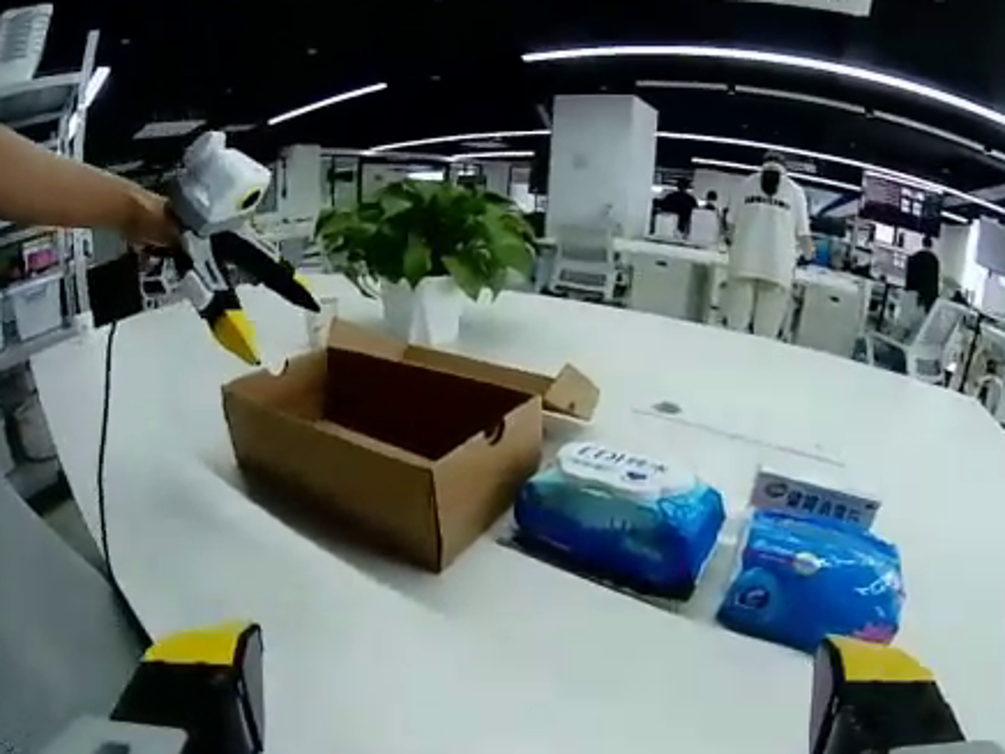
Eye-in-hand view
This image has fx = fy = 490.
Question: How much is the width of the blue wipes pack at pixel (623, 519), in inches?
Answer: roughly 3.9 in

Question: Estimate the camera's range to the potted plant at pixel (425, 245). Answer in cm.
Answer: roughly 71.8 cm

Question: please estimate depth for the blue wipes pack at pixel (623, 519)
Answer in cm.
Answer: roughly 33.3 cm

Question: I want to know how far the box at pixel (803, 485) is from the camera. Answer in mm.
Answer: roughly 360 mm

